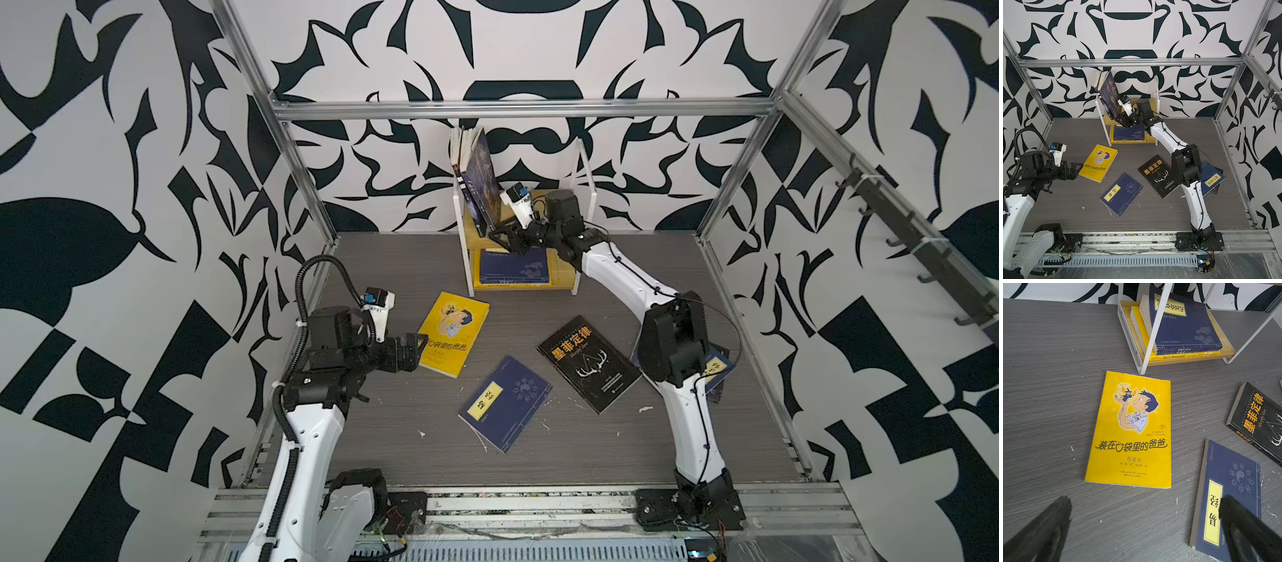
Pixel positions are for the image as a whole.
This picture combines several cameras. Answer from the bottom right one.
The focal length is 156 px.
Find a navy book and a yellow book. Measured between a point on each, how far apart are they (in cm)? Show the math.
Navy book: at (1229, 471), depth ≈ 32.1 cm
Yellow book: at (1130, 430), depth ≈ 30.1 cm
Difference across the image ≈ 21.7 cm
Depth difference = 32.1 - 30.1 = 2.0 cm
Total distance = √(difference across the image² + depth difference²) = √(21.7² + 2.0²) = 21.8 cm
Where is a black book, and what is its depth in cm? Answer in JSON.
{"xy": [1270, 430], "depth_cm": 38.7}
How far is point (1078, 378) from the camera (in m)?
0.333
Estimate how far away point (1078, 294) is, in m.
0.443
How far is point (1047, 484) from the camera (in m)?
0.244
